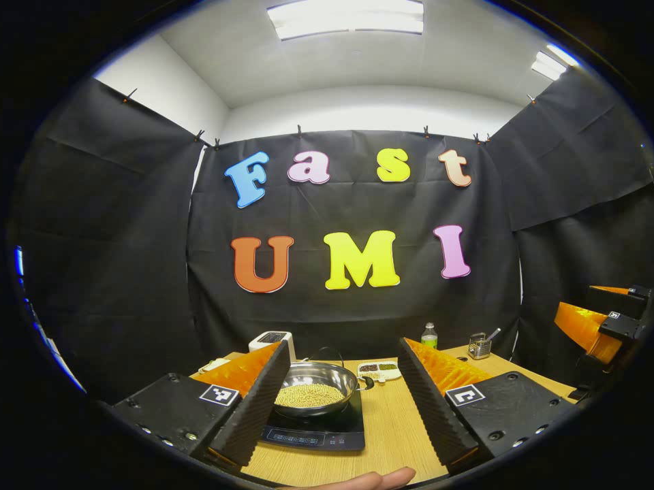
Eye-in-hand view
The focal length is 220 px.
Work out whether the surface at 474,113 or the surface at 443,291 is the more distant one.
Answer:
The surface at 474,113
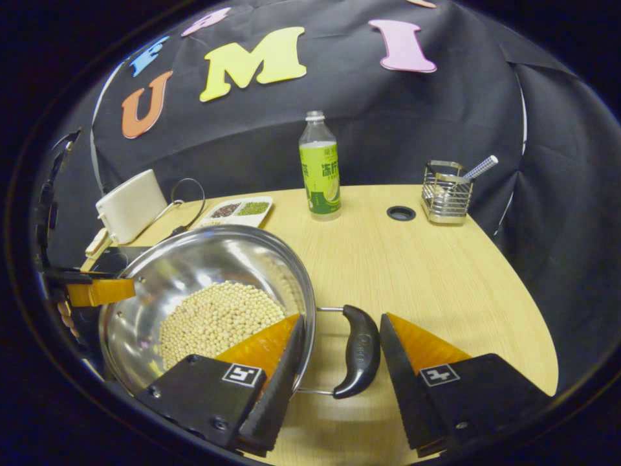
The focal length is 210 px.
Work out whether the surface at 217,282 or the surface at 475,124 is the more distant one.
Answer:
The surface at 475,124
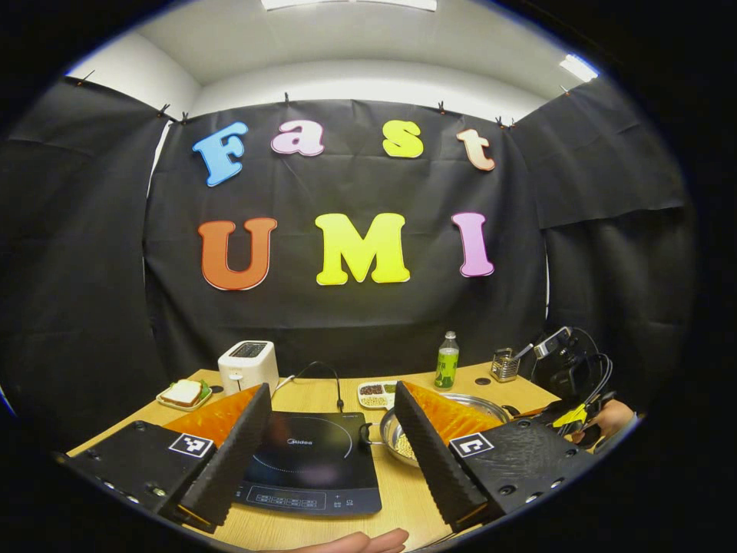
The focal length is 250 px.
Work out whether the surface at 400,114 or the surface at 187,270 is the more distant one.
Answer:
The surface at 400,114
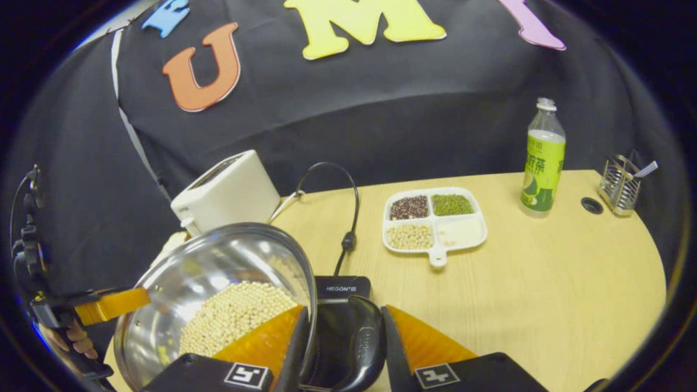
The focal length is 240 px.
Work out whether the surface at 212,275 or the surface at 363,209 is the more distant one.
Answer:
The surface at 363,209
